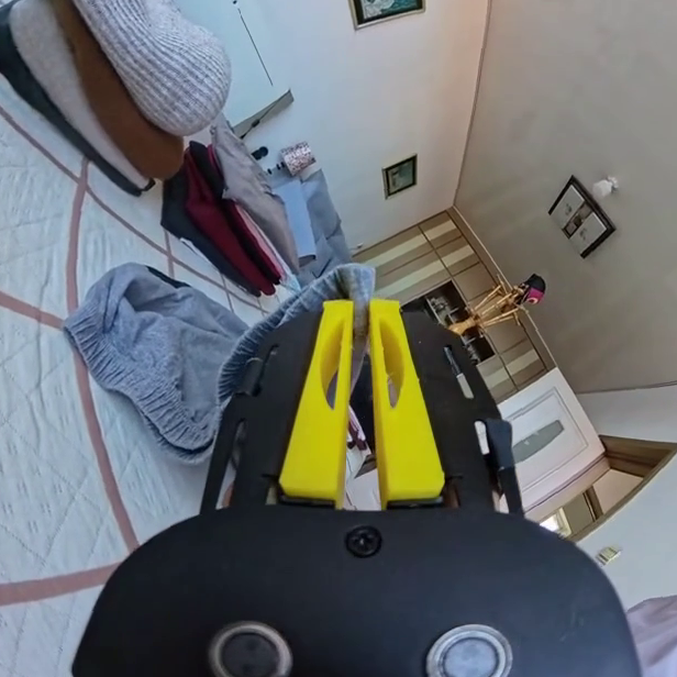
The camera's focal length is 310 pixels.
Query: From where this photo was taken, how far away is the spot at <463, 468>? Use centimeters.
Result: Somewhere near 6.6 cm.
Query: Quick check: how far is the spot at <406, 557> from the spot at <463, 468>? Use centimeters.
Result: About 2.7 cm.
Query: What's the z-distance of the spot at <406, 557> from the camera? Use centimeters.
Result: It's roughly 4.7 cm from the lens.
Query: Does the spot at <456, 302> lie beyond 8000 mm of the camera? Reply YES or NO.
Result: NO
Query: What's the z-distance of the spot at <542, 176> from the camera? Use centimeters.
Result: Roughly 257.4 cm from the viewpoint.
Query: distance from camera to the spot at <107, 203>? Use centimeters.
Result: It's roughly 35.9 cm from the lens.
